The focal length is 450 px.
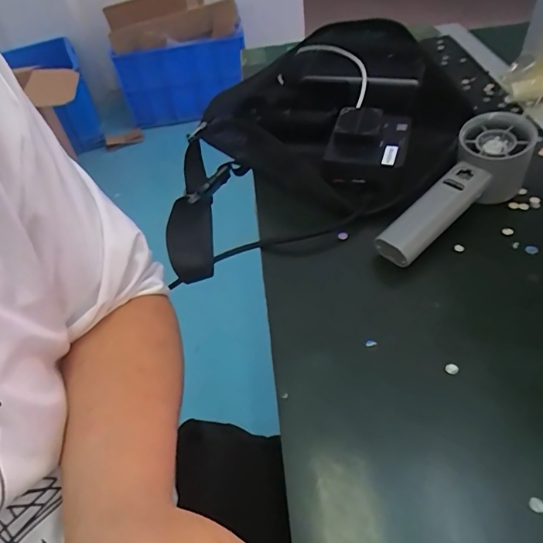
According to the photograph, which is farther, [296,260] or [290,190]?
[290,190]

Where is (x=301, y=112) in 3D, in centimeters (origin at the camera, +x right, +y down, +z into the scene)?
(3.3, -17.9, 50.5)

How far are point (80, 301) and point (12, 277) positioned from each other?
0.215ft

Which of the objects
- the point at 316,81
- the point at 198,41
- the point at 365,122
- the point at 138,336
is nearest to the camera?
the point at 138,336

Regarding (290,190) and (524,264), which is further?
(290,190)

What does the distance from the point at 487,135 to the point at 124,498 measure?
36.6cm

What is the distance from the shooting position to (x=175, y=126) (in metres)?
2.115

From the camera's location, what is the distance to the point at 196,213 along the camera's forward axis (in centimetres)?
47.2

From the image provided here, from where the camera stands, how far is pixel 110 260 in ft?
1.053

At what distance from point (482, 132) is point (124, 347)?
0.330 metres

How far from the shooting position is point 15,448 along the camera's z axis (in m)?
0.226

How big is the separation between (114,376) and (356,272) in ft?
0.642

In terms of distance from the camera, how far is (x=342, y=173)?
0.412m

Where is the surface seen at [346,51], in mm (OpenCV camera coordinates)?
(81, -237, 483)

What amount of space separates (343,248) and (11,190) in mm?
249

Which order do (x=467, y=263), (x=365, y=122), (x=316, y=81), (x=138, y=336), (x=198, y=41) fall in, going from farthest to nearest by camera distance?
(x=198, y=41)
(x=316, y=81)
(x=365, y=122)
(x=467, y=263)
(x=138, y=336)

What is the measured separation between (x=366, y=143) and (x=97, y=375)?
0.964 feet

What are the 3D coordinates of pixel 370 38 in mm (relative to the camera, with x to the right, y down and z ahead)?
(100, -237, 456)

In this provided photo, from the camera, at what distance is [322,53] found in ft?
1.635

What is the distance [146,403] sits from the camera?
0.902ft

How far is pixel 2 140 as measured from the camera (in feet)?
0.712

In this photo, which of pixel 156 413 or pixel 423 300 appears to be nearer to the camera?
pixel 156 413

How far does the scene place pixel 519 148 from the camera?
352mm
